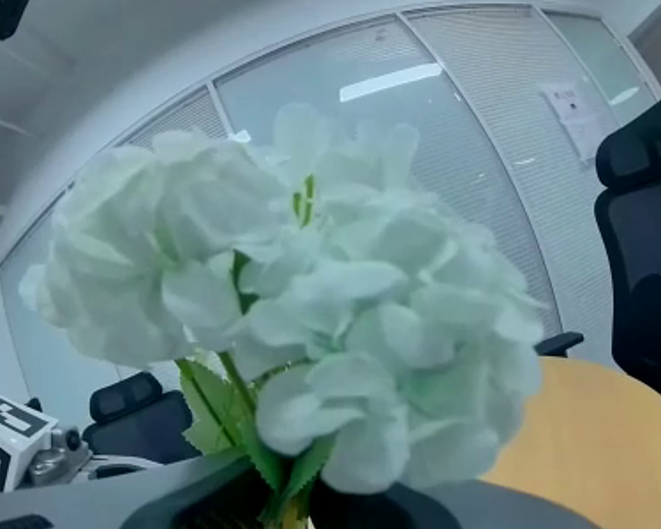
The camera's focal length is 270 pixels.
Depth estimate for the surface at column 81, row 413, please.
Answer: about 103.1 centimeters
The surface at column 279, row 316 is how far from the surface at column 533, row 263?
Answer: about 138.4 centimeters
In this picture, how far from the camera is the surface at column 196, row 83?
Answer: about 121.1 centimeters
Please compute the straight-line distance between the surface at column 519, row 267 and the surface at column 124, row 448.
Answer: about 190.4 centimeters
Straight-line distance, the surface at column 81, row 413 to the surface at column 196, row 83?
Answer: about 203.1 centimeters
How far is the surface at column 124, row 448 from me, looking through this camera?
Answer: about 75.5 centimeters
